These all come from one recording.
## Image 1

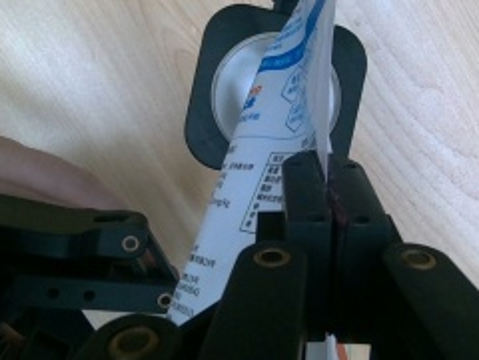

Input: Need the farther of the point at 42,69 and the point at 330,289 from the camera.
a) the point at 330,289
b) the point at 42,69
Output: b
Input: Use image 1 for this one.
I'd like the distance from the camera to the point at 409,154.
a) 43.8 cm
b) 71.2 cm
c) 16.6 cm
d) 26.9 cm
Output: d
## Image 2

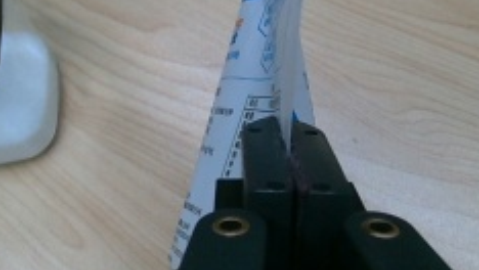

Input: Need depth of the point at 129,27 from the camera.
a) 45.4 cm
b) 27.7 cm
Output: b
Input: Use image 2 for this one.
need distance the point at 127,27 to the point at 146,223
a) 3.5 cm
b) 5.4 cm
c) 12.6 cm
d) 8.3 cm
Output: c
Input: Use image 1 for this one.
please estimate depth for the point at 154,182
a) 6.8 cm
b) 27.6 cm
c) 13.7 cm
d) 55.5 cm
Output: b
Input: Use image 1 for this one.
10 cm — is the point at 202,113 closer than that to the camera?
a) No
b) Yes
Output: a
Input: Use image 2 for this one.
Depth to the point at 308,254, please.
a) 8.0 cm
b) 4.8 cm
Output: a
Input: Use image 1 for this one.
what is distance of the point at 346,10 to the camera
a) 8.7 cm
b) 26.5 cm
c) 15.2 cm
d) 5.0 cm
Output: b
